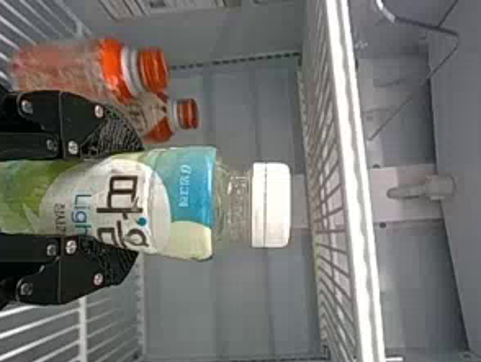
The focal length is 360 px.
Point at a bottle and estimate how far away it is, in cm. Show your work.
Position in the image: (161, 200)
Edges: (124, 154), (124, 248)
Apparent span = 248 − 154 = 94 px
True span ≈ 4.0 cm
Distance from the camera = focal length × true span ÷ apparent span = 360 × 4.0 ÷ 94 = 15.3 cm
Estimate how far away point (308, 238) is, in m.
0.562
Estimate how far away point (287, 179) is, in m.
0.157
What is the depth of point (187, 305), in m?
0.568
